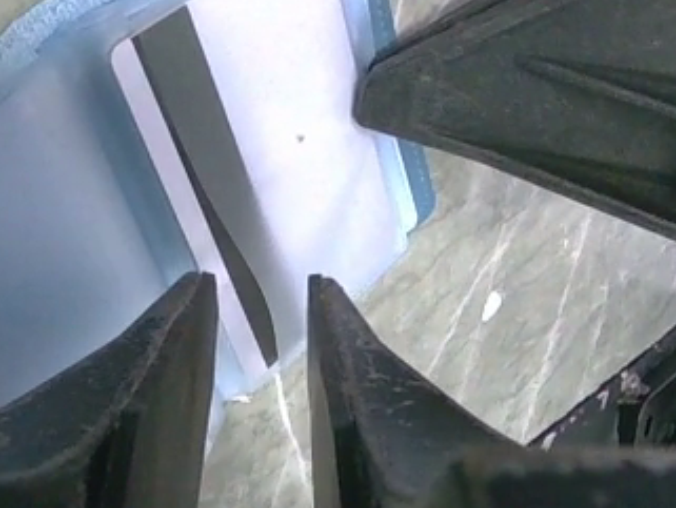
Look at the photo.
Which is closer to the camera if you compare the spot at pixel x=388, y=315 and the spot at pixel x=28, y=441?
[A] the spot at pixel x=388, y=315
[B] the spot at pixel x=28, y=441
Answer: [B] the spot at pixel x=28, y=441
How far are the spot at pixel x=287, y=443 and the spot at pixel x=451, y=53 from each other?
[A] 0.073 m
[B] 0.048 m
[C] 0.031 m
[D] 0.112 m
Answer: [D] 0.112 m
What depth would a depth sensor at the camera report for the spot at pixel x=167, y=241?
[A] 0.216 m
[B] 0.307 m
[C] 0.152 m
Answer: [C] 0.152 m
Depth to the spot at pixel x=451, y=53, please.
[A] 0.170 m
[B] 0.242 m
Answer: [A] 0.170 m
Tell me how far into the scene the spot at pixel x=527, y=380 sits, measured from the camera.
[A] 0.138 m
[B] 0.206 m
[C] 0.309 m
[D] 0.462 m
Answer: [C] 0.309 m
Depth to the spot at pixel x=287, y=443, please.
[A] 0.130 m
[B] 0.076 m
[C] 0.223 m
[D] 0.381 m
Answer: [C] 0.223 m
